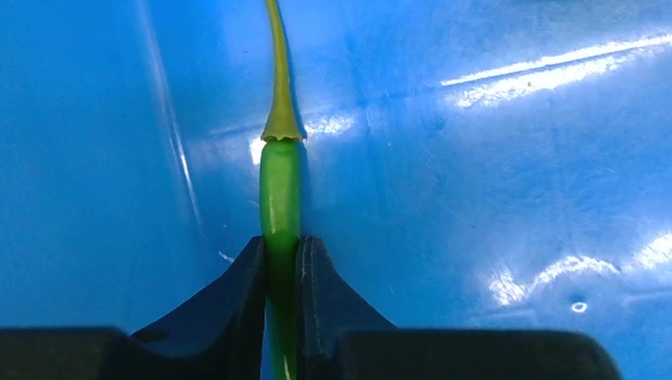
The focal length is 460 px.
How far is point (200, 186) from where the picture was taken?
15.5 cm

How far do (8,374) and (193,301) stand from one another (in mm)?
61

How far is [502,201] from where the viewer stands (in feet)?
0.481

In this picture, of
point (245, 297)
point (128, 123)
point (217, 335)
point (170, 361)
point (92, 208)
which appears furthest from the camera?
point (128, 123)

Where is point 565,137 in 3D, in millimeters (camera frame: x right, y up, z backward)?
(68, 16, -142)

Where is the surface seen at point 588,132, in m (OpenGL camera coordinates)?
(0.075, 0.017, -0.141)

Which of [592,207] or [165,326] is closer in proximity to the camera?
[165,326]

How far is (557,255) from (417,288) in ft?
0.145

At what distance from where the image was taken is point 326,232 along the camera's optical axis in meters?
0.153

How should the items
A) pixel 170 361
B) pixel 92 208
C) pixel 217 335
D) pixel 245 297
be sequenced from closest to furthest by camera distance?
pixel 170 361
pixel 217 335
pixel 245 297
pixel 92 208

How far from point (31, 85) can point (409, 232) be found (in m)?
0.112

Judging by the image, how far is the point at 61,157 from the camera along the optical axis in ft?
0.350

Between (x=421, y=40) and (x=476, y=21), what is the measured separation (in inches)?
0.64

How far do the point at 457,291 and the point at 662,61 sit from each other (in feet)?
0.293

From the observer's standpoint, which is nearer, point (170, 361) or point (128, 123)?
point (170, 361)

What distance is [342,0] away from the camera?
0.461 feet

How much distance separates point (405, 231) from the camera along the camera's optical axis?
0.151 metres

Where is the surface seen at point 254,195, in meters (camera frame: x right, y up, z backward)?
(-0.027, -0.002, -0.153)

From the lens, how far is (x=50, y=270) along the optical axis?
9.8cm

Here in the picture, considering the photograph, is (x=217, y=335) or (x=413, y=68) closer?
(x=217, y=335)

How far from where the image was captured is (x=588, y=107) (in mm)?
140

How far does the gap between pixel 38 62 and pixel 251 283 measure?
0.240 feet

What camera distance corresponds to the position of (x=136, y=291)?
127 mm
